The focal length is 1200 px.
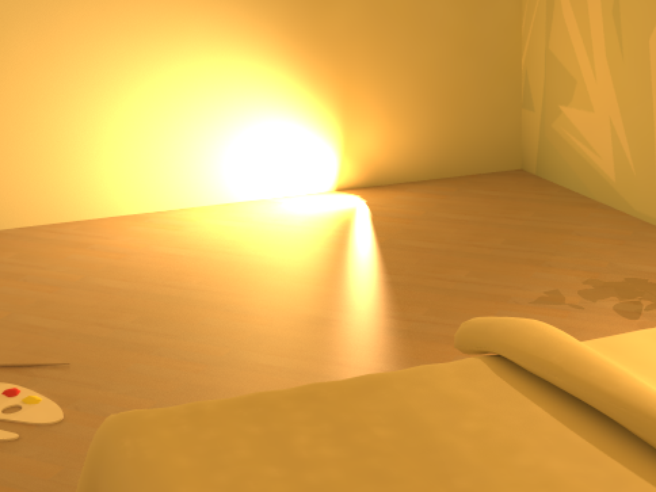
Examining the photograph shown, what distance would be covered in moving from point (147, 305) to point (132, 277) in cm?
31

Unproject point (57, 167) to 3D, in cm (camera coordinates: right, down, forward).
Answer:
(-107, -31, 470)

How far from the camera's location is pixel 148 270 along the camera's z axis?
415 centimetres

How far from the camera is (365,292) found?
3.88m

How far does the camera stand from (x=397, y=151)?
5.19m

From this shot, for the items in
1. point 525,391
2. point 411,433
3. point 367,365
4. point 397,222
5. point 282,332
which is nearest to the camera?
point 411,433

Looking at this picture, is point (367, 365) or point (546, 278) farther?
point (546, 278)

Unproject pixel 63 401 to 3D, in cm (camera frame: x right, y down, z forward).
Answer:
(-69, 40, 311)

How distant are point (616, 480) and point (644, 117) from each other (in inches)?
115

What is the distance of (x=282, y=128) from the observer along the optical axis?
4.98m

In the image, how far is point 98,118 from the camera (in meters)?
4.71

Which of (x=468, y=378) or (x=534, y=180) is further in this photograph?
(x=534, y=180)

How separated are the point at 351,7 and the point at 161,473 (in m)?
3.41

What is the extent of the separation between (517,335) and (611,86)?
2685 millimetres

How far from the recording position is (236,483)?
5.88ft

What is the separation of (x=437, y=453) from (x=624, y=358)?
0.52 m

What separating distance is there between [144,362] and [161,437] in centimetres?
144

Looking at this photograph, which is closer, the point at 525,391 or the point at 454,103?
the point at 525,391

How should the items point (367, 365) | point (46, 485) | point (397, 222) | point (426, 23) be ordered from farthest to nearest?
point (426, 23)
point (397, 222)
point (367, 365)
point (46, 485)

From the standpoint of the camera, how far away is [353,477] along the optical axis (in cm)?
181

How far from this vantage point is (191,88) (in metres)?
4.80

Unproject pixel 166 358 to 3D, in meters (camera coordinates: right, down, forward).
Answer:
(-0.46, 0.31, 3.38)

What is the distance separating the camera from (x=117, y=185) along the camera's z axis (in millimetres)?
4806
